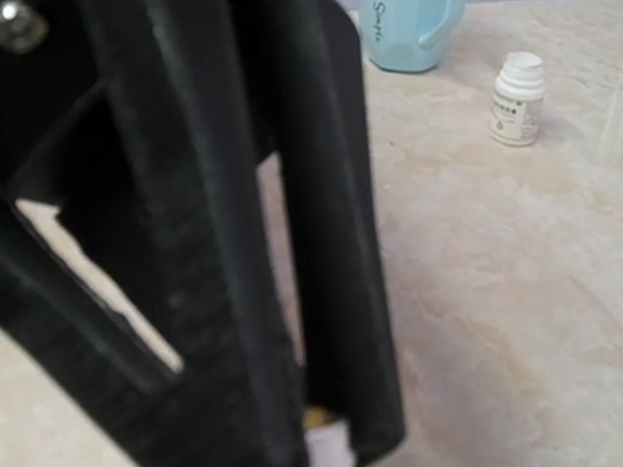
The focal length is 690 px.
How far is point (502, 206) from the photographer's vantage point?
1.318 feet

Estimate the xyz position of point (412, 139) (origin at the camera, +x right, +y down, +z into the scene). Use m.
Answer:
(0.069, -0.064, 0.463)

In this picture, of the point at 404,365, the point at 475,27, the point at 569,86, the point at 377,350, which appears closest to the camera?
the point at 377,350

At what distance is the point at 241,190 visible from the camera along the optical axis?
7.2cm

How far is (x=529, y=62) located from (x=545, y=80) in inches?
4.99

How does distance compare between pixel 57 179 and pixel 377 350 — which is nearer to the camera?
pixel 377 350

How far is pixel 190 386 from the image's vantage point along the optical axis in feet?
0.231

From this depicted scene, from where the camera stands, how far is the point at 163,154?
0.070 metres

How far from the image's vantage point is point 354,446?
92 mm

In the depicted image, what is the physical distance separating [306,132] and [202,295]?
42 mm

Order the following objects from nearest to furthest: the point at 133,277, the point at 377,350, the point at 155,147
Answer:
the point at 155,147 → the point at 377,350 → the point at 133,277

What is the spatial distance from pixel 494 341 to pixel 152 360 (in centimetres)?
26.2

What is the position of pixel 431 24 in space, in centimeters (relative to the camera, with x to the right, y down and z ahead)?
(9.1, -15.7, 50.6)

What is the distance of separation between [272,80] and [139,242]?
37 mm

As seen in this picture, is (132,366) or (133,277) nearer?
(132,366)

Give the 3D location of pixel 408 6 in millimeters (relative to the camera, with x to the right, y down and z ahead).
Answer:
(73, -170, 498)

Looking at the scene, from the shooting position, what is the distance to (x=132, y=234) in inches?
4.72

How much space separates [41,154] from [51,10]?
0.025 metres

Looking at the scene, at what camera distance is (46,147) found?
0.094m

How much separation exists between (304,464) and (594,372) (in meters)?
0.267

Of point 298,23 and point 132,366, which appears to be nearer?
point 132,366

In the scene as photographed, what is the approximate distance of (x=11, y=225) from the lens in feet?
0.297

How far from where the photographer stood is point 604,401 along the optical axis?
0.286 metres
